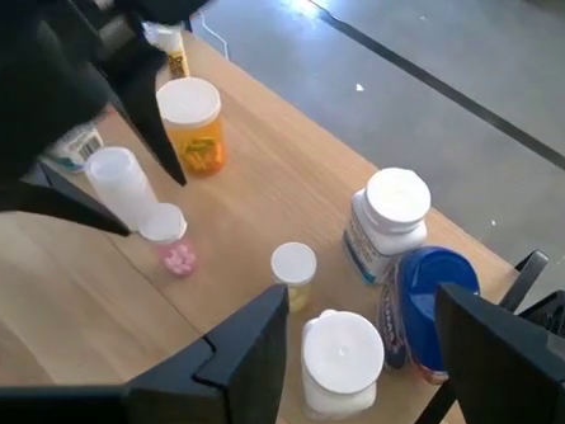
Is it wrong to say that the orange bottle seen at <191, 123> sits right of the small yellowish white-capped bottle seen at <293, 269> from the camera's point of view?
yes

Setting something down next to the small yellowish white-capped bottle seen at <293, 269> but not between the small yellowish white-capped bottle seen at <293, 269> and the orange bottle seen at <191, 123>, which side of the small yellowish white-capped bottle seen at <293, 269> should it go, right or left?
right

Is it false that the white bottle seen at <340, 363> is closer to the camera than the orange bottle seen at <191, 123>?
no

Suppose the white bottle seen at <340, 363> were placed in the orange bottle seen at <191, 123>'s spot. Would it appear smaller in the camera image than it does now?
yes

If y counts upward from the bottom of the image, does max(y of the orange bottle seen at <191, 123>, y of the white bottle seen at <340, 363>) equal the y of the orange bottle seen at <191, 123>?
yes

